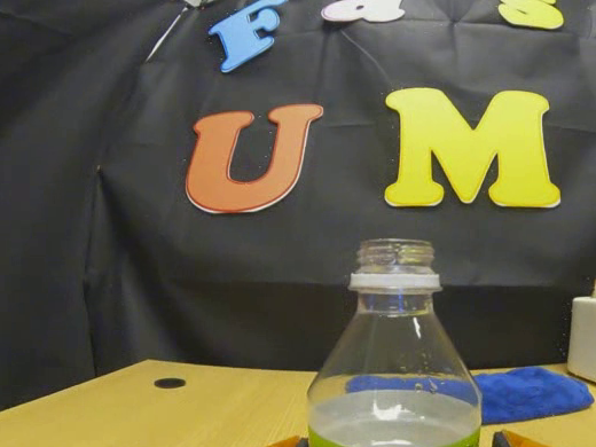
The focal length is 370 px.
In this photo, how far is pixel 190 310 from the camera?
683 mm

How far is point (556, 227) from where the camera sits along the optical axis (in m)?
0.527

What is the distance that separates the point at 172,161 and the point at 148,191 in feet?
0.295

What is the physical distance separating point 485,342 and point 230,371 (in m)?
0.448

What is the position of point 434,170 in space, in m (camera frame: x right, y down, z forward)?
(0.236, -0.114, 0.615)

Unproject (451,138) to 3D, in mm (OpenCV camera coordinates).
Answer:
(268, -190, 621)

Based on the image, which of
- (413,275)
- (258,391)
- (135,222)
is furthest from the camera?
(135,222)

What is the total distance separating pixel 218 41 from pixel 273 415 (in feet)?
3.247

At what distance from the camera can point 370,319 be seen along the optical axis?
114 mm

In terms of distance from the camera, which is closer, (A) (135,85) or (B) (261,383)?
(B) (261,383)

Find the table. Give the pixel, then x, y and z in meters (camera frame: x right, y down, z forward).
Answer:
(123, 422), at (-0.218, 0.232, 0.327)

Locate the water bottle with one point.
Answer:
[393,445]

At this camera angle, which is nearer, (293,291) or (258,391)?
(258,391)

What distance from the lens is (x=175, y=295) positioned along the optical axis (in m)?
0.697

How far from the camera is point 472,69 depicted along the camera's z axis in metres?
0.653

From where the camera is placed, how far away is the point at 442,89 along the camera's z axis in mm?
654

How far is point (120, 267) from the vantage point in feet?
2.485

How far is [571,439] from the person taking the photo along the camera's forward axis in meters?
0.212

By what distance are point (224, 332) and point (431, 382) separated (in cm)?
61.7
